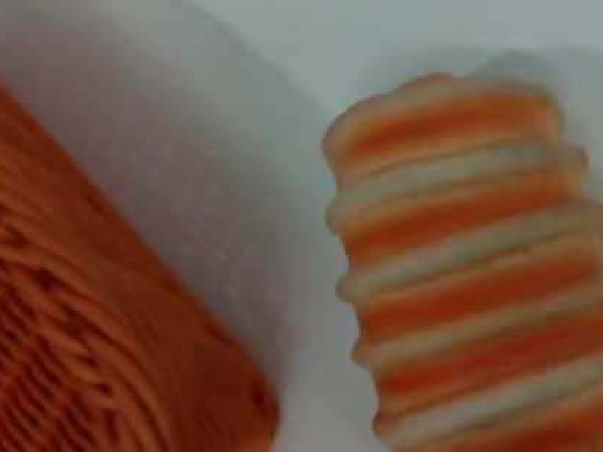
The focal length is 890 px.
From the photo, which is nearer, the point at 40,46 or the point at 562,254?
the point at 562,254

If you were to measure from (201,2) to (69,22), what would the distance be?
54 millimetres

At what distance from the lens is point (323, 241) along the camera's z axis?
0.242 metres

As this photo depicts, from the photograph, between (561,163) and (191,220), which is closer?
(561,163)

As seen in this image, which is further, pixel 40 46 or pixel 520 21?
pixel 40 46

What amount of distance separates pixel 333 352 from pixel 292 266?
0.026m

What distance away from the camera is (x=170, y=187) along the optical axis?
0.271 m

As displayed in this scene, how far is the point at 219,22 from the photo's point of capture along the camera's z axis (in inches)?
10.25

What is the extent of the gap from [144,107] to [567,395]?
160 millimetres

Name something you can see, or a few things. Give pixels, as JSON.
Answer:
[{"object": "basket", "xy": [21, 348]}, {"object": "bread", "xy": [490, 316]}]

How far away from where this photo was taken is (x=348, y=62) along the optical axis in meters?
0.235

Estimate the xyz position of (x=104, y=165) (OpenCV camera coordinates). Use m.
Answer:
(-0.061, -0.019, 0.284)

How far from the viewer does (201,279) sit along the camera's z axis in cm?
26.5

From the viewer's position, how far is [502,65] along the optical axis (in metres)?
0.211

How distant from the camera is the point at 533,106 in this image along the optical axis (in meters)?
0.191

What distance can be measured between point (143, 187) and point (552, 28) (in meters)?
0.134

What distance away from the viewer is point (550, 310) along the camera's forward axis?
0.576ft

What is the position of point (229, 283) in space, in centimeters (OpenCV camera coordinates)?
(-2.1, 1.7, 26.1)
